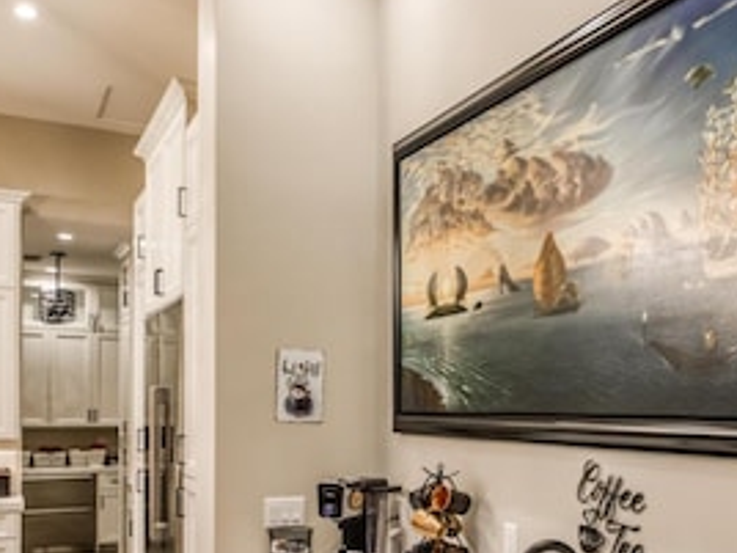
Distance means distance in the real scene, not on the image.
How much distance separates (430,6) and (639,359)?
171cm

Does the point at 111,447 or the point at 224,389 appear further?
the point at 111,447

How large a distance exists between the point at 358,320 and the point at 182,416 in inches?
39.2

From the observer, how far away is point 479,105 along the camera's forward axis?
270cm

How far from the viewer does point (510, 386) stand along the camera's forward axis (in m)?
2.45

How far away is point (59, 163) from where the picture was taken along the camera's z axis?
6447mm

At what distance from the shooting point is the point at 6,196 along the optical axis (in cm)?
598

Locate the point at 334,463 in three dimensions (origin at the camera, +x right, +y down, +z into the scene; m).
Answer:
(-0.13, 0.73, 3.26)

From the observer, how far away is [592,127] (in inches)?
85.7

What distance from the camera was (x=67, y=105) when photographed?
6.17 meters

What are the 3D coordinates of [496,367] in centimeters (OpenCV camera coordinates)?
(39, 28, 252)

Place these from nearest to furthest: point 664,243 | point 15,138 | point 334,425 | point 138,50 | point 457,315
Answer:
point 664,243, point 457,315, point 334,425, point 138,50, point 15,138

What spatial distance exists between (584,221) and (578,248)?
7 cm

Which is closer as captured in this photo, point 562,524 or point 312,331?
point 562,524

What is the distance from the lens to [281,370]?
3228mm

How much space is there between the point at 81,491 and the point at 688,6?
8181mm

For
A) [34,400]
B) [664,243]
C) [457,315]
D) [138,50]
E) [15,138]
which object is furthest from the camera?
[34,400]

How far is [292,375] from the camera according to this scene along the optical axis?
324 centimetres

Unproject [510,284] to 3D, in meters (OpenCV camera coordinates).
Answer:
(0.42, 0.03, 2.48)

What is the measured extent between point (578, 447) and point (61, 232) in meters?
6.34

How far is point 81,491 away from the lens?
8.68 m

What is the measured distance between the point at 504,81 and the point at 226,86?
119 cm

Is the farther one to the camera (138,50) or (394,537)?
(138,50)
